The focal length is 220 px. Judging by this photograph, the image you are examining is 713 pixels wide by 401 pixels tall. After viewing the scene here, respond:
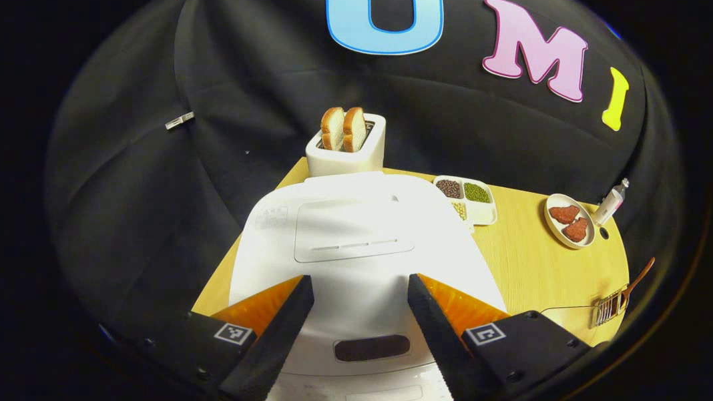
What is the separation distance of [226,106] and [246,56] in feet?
0.644

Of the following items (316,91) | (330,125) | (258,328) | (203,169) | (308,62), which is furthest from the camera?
(203,169)

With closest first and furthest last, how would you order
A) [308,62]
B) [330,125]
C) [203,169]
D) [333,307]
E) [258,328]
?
[258,328]
[333,307]
[330,125]
[308,62]
[203,169]

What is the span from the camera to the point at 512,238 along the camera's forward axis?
0.394m

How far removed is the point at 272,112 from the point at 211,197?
1.459ft

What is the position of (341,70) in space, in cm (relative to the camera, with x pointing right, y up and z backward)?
(-3.9, 37.2, -44.5)

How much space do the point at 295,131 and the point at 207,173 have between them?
389 mm

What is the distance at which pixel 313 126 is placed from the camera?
1.895 ft

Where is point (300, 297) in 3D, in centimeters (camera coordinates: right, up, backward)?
(-3.8, -7.5, -12.8)

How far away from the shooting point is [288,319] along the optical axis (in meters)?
0.100

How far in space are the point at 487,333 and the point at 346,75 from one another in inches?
23.06

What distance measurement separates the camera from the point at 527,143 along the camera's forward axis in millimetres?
457

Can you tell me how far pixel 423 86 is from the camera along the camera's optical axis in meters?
0.438

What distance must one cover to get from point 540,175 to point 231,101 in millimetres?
1022

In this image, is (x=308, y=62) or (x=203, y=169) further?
(x=203, y=169)

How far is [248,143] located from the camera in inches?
25.05

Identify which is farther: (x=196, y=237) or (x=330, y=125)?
(x=196, y=237)

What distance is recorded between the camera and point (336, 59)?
0.423m

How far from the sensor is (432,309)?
0.337ft

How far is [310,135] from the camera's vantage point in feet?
1.980

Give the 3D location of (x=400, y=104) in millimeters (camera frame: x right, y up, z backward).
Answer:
(112, 280, -490)

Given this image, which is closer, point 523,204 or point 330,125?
point 330,125

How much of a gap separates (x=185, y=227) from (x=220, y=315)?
2.508 ft
